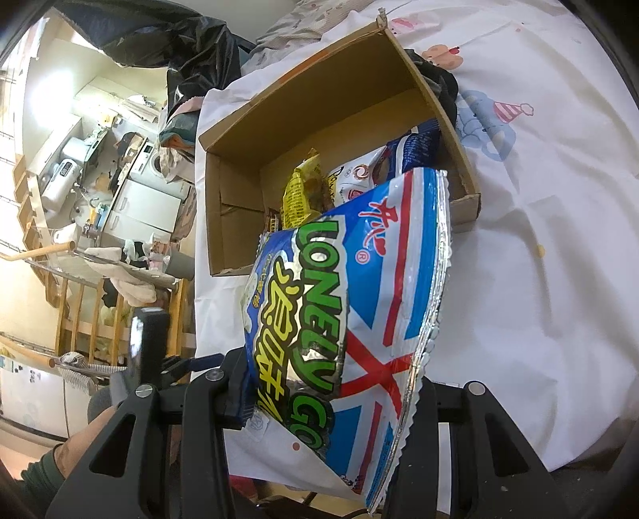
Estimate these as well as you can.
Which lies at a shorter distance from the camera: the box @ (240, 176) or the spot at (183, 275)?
The box @ (240, 176).
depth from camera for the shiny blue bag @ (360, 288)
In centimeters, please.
6.6 centimeters.
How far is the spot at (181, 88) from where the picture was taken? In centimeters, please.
55.0 centimeters.
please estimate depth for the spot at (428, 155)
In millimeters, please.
191 millimeters.
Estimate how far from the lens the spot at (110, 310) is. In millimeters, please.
1755 millimeters.
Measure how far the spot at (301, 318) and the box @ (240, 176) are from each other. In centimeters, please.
32.2 centimeters.
